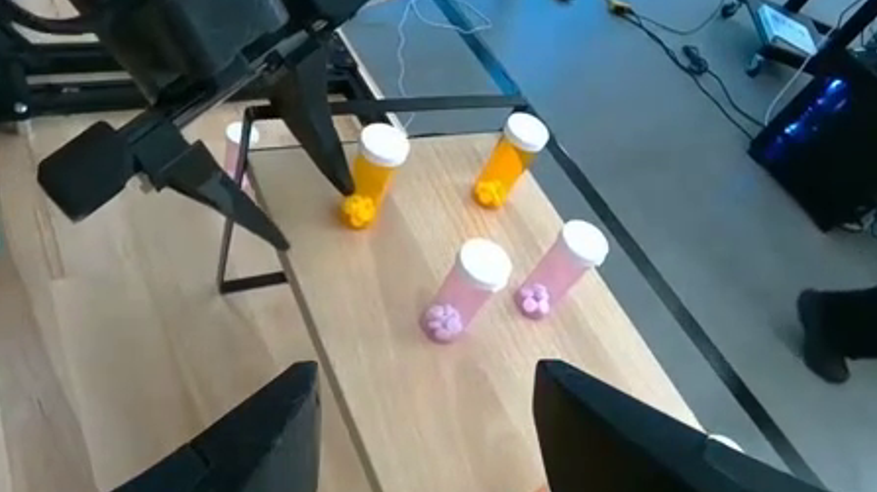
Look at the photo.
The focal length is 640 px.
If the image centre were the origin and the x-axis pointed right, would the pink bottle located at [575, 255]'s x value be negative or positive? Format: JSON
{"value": "positive"}

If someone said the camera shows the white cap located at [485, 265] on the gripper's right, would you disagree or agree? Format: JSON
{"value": "agree"}

